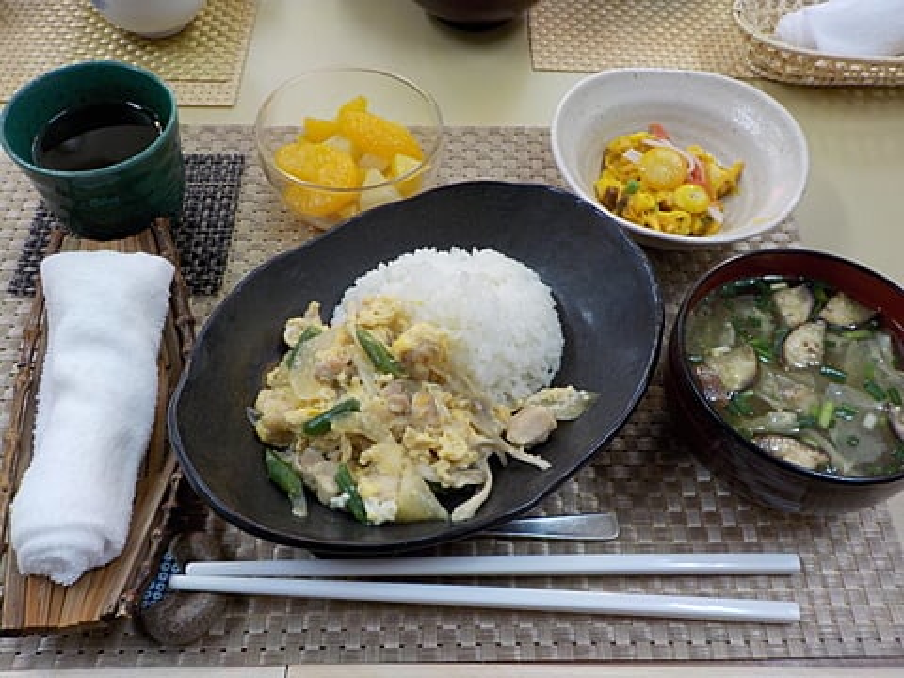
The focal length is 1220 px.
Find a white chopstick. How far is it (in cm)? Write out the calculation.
Position in the image: (503, 597)
Edges: (170, 581), (797, 614)
Apparent span = sqrt((797 - 170)^2 + (614 - 581)^2) = 628 px
Real span: about 23.0 cm
Distance from the camera = focal length * real span / apparent span = 1220 * 23.0 / 628 = 44.7 cm
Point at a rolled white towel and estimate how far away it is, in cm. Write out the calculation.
Position in the image: (89, 409)
Edges: (59, 582), (119, 255)
Apparent span = sqrt((119 - 59)^2 + (582 - 255)^2) = 332 px
Real span: about 12.6 cm
Distance from the camera = focal length * real span / apparent span = 1220 * 12.6 / 332 = 46.3 cm
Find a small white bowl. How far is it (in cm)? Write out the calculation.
Position in the image: (688, 125)
Edges: (558, 108), (807, 174)
Apparent span = sqrt((807 - 558)^2 + (174 - 108)^2) = 258 px
Real span: about 12.5 cm
Distance from the camera = focal length * real span / apparent span = 1220 * 12.5 / 258 = 59.1 cm
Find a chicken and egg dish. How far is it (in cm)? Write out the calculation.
Position in the image: (390, 417)
Edges: (258, 394), (545, 439)
Apparent span = sqrt((545 - 258)^2 + (439 - 394)^2) = 291 px
Real span: about 11.2 cm
Distance from the camera = focal length * real span / apparent span = 1220 * 11.2 / 291 = 47.0 cm
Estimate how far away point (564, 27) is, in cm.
70.1
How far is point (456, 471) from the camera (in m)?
0.462
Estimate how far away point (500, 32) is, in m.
0.699
